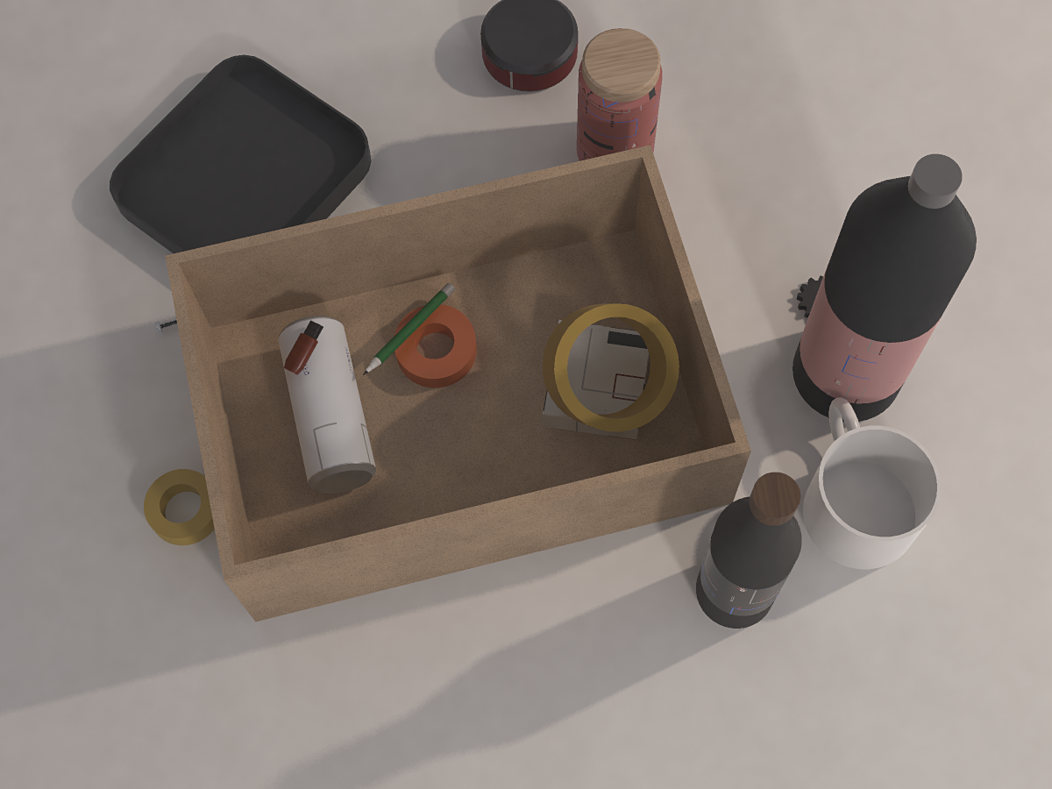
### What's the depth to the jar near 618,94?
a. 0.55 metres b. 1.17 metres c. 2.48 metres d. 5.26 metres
b. 1.17 metres

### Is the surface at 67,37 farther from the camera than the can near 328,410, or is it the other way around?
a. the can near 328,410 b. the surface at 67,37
b. the surface at 67,37

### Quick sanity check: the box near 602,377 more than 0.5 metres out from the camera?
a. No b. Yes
b. Yes

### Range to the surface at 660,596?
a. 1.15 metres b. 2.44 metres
a. 1.15 metres

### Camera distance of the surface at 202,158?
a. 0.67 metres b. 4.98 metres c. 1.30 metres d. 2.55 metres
c. 1.30 metres

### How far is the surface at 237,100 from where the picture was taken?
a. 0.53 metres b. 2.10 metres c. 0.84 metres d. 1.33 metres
d. 1.33 metres

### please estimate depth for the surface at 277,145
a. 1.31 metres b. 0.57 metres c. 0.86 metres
a. 1.31 metres

